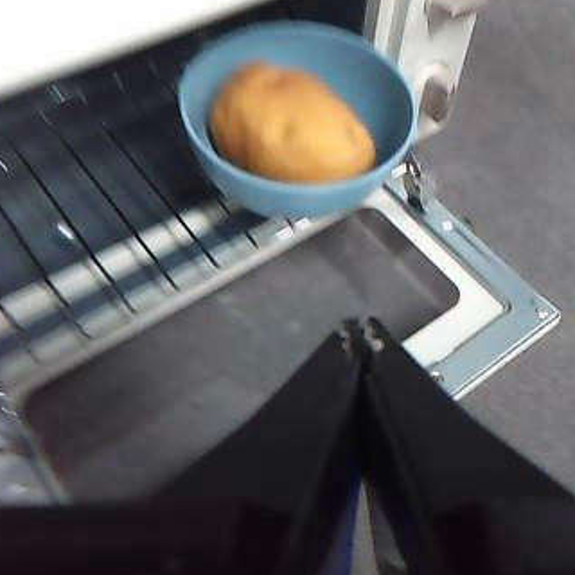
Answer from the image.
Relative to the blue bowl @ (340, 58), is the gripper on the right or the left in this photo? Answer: right
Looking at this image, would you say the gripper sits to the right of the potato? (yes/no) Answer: yes
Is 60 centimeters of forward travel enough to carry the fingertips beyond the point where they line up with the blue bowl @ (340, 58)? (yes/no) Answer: yes
